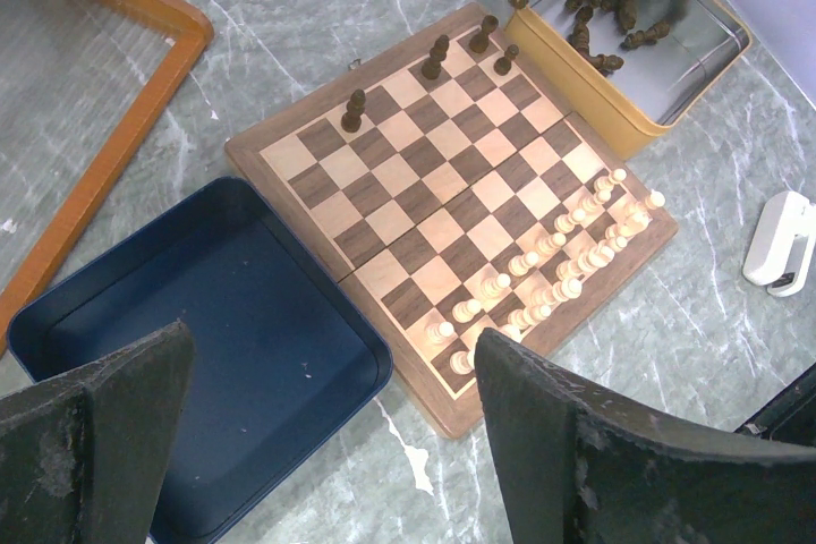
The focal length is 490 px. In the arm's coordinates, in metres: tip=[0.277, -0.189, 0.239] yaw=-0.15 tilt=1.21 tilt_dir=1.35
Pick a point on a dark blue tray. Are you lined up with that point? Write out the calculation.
Dark blue tray: at (214, 269)
Spot straight below the gripper: (292, 391)
Error right in the image ≈ -0.064 m
Error up in the image ≈ 0.091 m
Image right, in the arm's axes = (cos(yaw), sin(yaw)) = (cos(-0.15), sin(-0.15)) = (0.989, -0.149)
Image up, in the arm's axes = (-sin(yaw), cos(yaw)) = (0.149, 0.989)
Move = error right × image right + error up × image up = -0.064 × (0.989, -0.149) + 0.091 × (0.149, 0.989) = (-0.050, 0.100) m
New position = tip + move = (0.277, -0.189) + (-0.050, 0.100) = (0.227, -0.089) m
Distance to move = √((-0.050)² + 0.100²) = 0.112 m
Lined up (within 0.02 m)? 0.112 ≥ 0.02, so no
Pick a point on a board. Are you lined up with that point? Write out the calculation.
Board: at (422, 197)
Spot straight below the gripper: (292, 391)
Error right in the image ≈ 0.097 m
Error up in the image ≈ 0.155 m
Image right, in the arm's axes = (cos(yaw), sin(yaw)) = (cos(-0.15), sin(-0.15)) = (0.989, -0.149)
Image up, in the arm's axes = (-sin(yaw), cos(yaw)) = (0.149, 0.989)
Move = error right × image right + error up × image up = 0.097 × (0.989, -0.149) + 0.155 × (0.149, 0.989) = (0.119, 0.139) m
New position = tip + move = (0.277, -0.189) + (0.119, 0.139) = (0.396, -0.050) m
Distance to move = √(0.119² + 0.139²) = 0.183 m
Lined up (within 0.02 m)? 0.183 ≥ 0.02, so no
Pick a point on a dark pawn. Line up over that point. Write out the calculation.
Dark pawn: at (358, 99)
Spot straight below the gripper: (292, 391)
Error right in the image ≈ 0.036 m
Error up in the image ≈ 0.214 m
Image right, in the arm's axes = (cos(yaw), sin(yaw)) = (cos(-0.15), sin(-0.15)) = (0.989, -0.149)
Image up, in the arm's axes = (-sin(yaw), cos(yaw)) = (0.149, 0.989)
Move = error right × image right + error up × image up = 0.036 × (0.989, -0.149) + 0.214 × (0.149, 0.989) = (0.067, 0.206) m
New position = tip + move = (0.277, -0.189) + (0.067, 0.206) = (0.344, 0.017) m
Distance to move = √(0.067² + 0.206²) = 0.217 m
Lined up already (within 0.02 m)? 0.217 ≥ 0.02, so no
